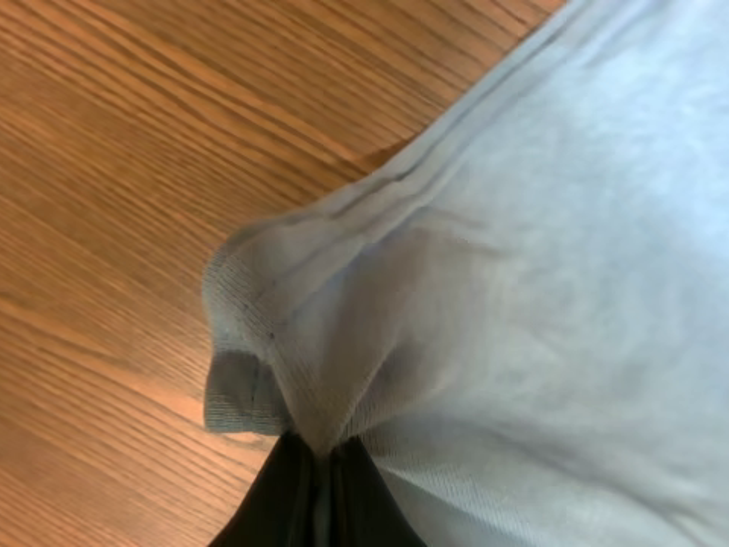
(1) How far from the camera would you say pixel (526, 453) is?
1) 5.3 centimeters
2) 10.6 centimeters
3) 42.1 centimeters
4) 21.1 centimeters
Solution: 4
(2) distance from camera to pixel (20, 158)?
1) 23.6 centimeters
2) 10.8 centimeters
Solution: 1
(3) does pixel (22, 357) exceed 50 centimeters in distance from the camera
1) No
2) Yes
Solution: 1
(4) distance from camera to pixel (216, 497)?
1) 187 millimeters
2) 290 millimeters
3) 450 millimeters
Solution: 2
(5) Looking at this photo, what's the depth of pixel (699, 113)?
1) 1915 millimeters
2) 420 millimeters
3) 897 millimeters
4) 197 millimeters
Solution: 4
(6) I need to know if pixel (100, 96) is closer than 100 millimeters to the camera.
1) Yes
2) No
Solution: 2
